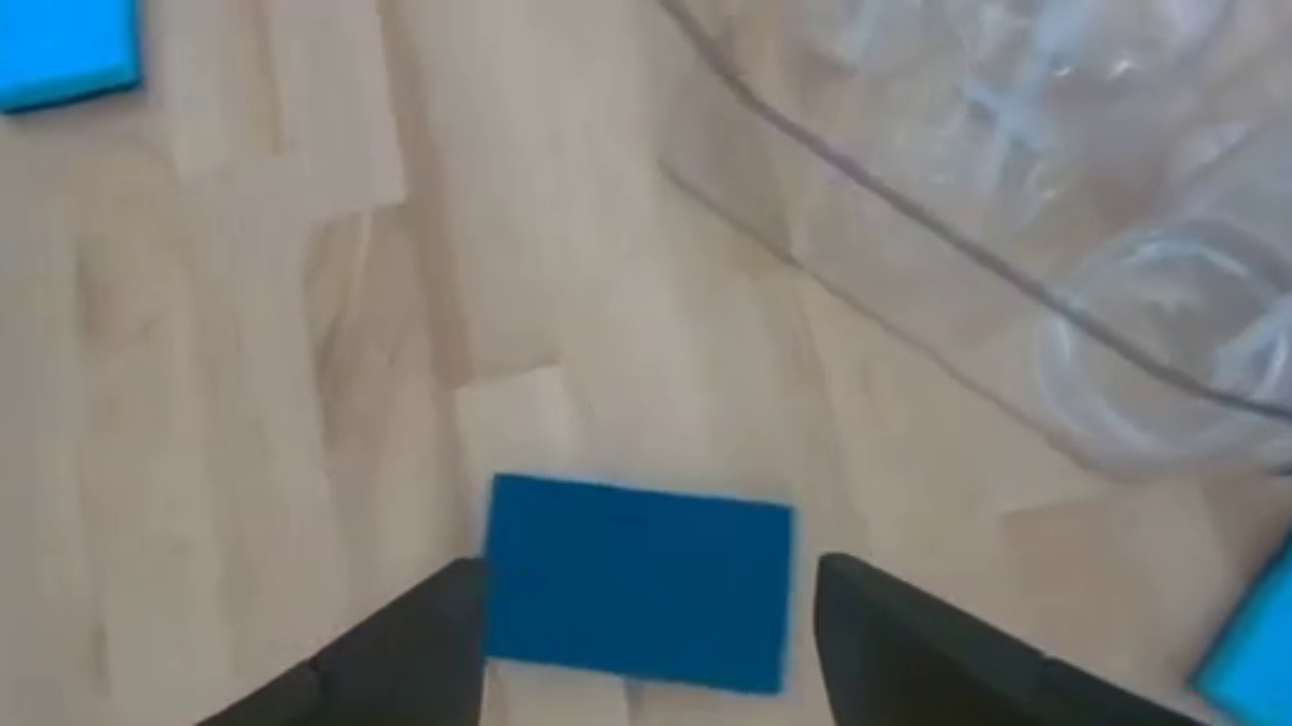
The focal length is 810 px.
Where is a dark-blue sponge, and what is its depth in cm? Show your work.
Position in the image: (639, 584)
Edge pixels: (626, 676), (647, 492)
Size in pixels = √((647 - 626)² + (676 - 492)²) = 185 px
Physical size ≈ 6.2 cm
Distance from the camera = focal length · physical size / size in pixels = 810 · 6.2 / 185 = 27.1 cm
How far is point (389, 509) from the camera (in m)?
0.297
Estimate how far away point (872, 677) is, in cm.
8.9
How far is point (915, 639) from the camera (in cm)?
8.0
